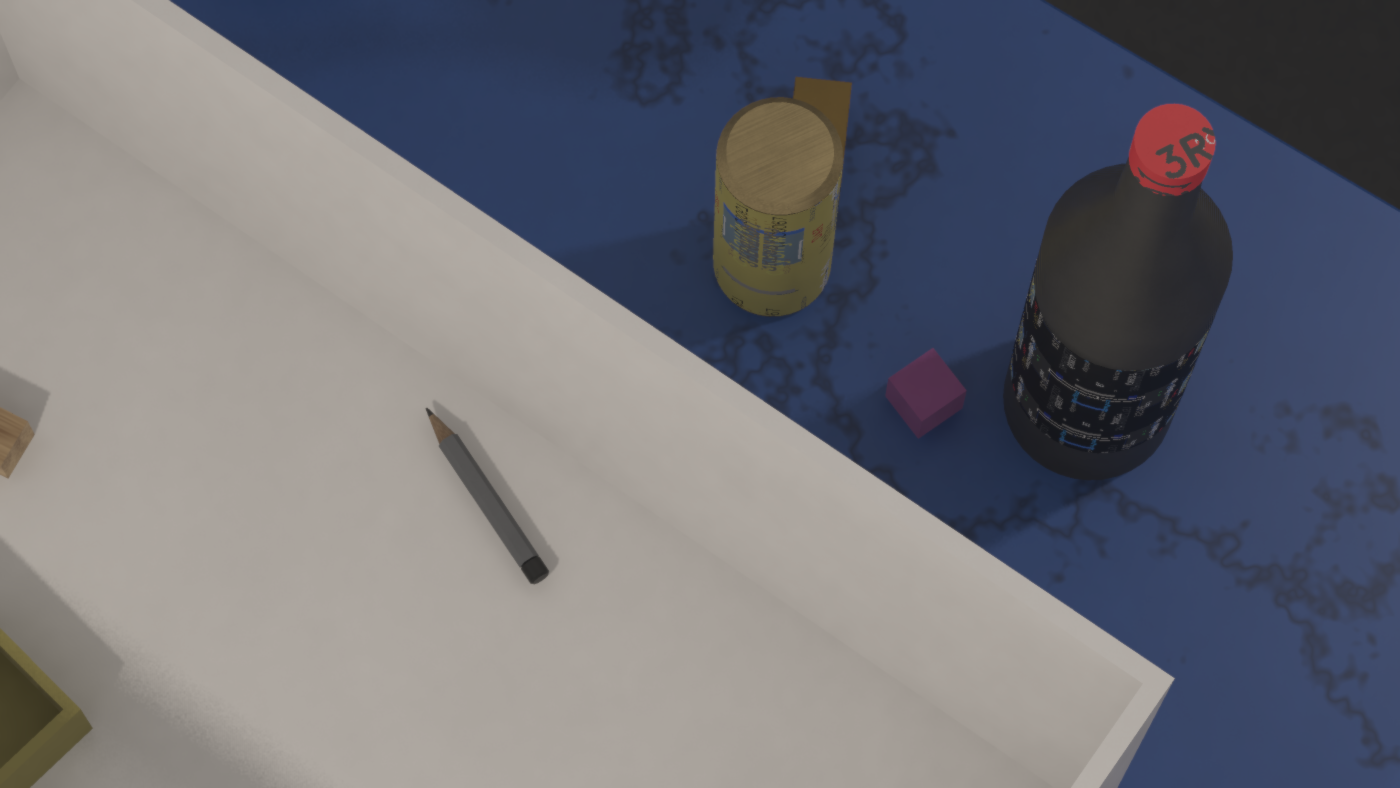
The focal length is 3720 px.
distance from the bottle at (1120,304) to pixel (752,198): 0.6ft
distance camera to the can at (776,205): 5.1ft
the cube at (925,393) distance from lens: 5.4ft
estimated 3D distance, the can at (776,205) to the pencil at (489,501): 0.6ft
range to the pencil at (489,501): 5.3ft
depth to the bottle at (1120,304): 4.8ft
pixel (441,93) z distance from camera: 5.6ft
